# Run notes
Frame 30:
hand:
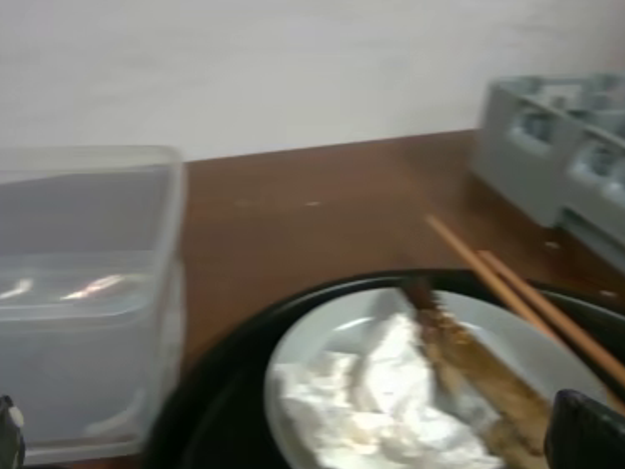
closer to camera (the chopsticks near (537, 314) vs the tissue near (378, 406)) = The tissue
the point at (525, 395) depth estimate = 11.3 in
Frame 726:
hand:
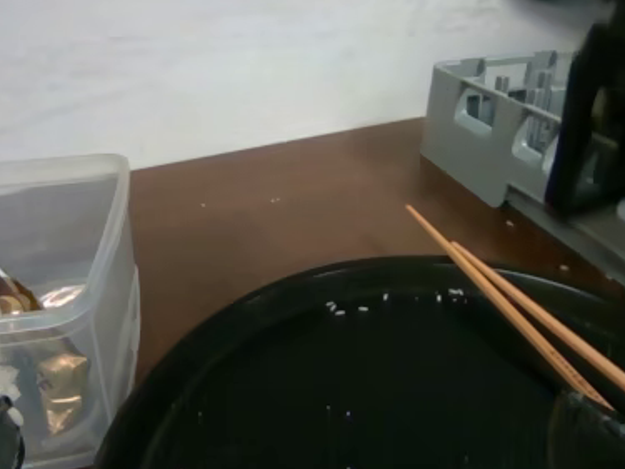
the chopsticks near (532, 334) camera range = 13.6 in
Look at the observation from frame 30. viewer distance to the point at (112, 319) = 9.1 in
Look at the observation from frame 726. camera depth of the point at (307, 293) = 15.4 in
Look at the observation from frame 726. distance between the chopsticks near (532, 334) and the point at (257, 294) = 7.1 in
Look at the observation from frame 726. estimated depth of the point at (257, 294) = 14.7 in
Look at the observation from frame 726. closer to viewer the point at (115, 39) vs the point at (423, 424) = The point at (423, 424)
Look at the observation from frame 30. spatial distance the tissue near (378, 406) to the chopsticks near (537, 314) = 6.2 in
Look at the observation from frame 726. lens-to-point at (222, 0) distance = 22.8 in
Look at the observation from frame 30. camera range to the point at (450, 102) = 28.8 in
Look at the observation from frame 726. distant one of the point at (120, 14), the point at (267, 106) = The point at (267, 106)
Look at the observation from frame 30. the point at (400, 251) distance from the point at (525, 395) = 8.2 in
